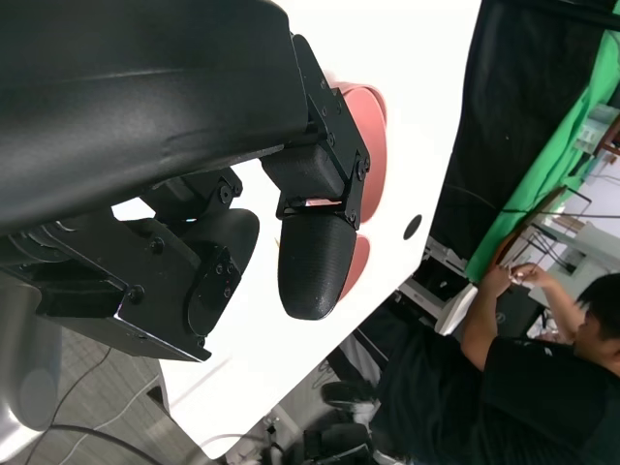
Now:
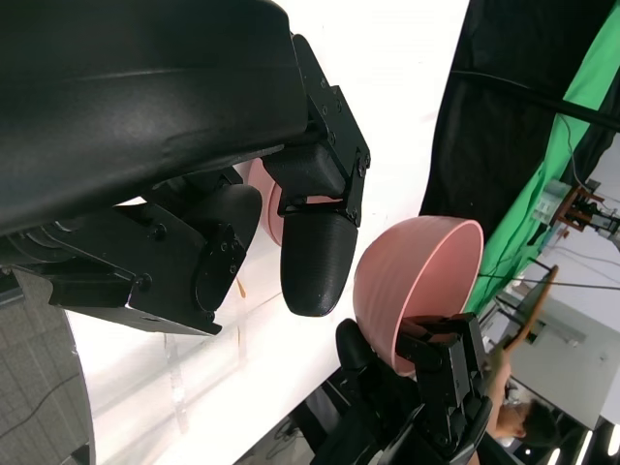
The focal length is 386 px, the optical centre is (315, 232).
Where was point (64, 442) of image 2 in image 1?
[134, 378]
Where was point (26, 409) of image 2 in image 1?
[99, 353]
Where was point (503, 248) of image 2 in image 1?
[541, 182]
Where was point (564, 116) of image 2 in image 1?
[613, 32]
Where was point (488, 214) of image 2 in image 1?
[525, 148]
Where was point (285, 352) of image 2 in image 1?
hidden
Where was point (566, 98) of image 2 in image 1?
[616, 11]
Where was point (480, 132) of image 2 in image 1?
[517, 59]
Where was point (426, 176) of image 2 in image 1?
[457, 116]
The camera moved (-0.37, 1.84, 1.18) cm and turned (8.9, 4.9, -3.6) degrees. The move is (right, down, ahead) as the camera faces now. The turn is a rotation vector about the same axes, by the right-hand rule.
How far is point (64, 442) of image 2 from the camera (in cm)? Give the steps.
Same point in image 1: (134, 378)
Lens distortion: small
Corrected for the turn = (134, 378) rotated by (-8.9, -4.9, 3.6) degrees = (64, 446)
Parallax in y = 446 − 442 = 4 px, too small to triangulate
Depth ≈ 117.1 cm
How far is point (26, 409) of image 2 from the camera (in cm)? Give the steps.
Same point in image 1: (99, 353)
Lens distortion: small
Corrected for the turn = (99, 353) rotated by (-8.9, -4.9, 3.6) degrees = (27, 415)
Parallax in y = 415 − 409 = 6 px, too small to triangulate
Depth ≈ 102.2 cm
